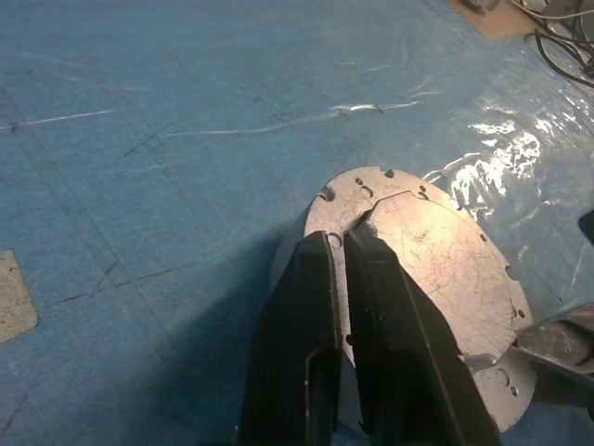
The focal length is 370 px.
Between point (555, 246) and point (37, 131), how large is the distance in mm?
304

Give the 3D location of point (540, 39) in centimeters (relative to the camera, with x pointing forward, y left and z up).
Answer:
(61.2, -41.0, 31.5)

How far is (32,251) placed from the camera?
107 millimetres

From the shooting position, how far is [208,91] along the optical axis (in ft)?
0.596

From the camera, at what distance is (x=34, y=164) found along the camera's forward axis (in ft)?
0.401

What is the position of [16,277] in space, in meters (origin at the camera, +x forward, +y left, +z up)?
(0.102, 0.079, -0.015)

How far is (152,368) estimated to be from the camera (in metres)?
0.105

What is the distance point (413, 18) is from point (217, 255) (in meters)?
0.379

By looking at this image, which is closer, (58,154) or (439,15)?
(58,154)

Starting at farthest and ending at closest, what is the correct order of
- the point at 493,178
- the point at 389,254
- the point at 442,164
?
the point at 493,178
the point at 442,164
the point at 389,254

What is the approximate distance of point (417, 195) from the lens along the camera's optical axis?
14.5 cm

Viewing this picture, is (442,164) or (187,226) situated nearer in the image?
(187,226)

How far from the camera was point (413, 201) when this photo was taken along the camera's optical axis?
141 millimetres

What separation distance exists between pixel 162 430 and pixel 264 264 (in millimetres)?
64

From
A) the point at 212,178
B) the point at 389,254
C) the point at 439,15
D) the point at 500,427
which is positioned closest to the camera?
the point at 389,254

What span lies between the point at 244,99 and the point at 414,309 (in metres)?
0.155

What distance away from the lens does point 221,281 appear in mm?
130

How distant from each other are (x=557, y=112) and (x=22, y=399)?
0.543 metres

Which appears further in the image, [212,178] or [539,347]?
[212,178]

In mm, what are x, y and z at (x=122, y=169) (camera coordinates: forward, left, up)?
(137, 66, 21)

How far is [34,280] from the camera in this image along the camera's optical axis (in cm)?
10.3

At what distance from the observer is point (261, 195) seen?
16.0 centimetres
